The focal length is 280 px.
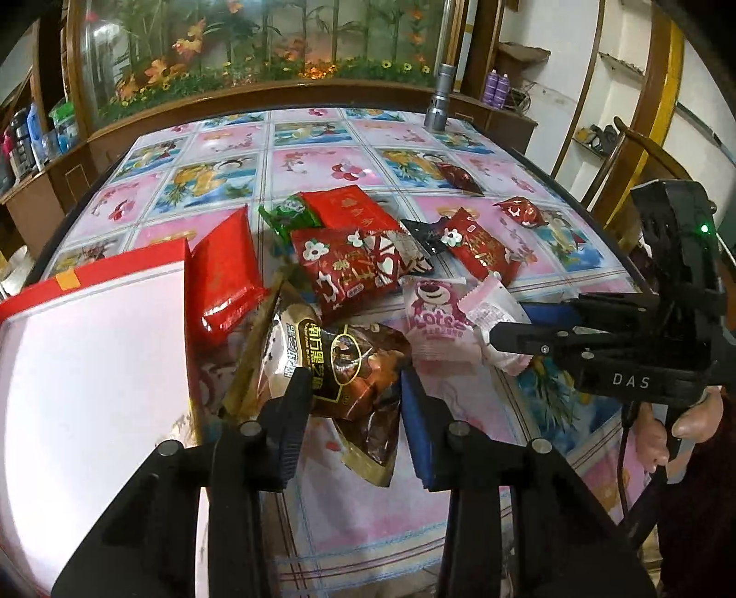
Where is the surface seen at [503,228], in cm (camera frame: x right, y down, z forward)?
(16.6, -8.1, 27.6)

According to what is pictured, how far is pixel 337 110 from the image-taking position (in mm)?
501

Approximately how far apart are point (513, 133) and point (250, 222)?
5.559 feet

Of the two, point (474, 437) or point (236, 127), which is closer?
point (474, 437)

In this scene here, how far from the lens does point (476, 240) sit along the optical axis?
0.210 metres

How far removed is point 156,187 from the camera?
285 millimetres

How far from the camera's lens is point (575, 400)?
15.2cm

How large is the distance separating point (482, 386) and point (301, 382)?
11.7cm

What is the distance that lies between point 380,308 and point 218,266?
0.111 meters

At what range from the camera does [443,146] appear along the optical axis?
43.3 centimetres

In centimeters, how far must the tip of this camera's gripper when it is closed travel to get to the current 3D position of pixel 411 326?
5.2

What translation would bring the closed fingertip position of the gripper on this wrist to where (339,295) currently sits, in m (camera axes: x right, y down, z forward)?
(-0.009, -0.038, 0.043)

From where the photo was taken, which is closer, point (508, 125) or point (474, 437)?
point (474, 437)

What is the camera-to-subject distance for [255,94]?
913 mm

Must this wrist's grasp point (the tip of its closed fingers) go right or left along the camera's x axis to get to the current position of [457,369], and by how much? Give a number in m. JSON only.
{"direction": "right", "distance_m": 0.065}

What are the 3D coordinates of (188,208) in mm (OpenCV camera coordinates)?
(-176, -99, 254)

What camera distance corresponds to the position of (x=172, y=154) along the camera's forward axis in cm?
35.7

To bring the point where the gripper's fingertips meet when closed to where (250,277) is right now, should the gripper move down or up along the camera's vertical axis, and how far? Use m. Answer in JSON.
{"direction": "up", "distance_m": 0.048}

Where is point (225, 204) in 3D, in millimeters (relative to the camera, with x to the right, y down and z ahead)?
(-132, -100, 259)

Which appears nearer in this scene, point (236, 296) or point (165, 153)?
point (236, 296)

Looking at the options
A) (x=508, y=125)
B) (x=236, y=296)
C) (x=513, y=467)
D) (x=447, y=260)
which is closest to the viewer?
(x=513, y=467)

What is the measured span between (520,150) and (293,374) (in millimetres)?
1884

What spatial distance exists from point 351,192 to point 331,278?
0.117 metres

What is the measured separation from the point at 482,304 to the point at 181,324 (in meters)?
0.196

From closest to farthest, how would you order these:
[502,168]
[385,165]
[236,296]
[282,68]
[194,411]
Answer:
[194,411]
[236,296]
[385,165]
[502,168]
[282,68]

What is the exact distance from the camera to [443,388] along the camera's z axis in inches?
6.22

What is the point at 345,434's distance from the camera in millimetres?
111
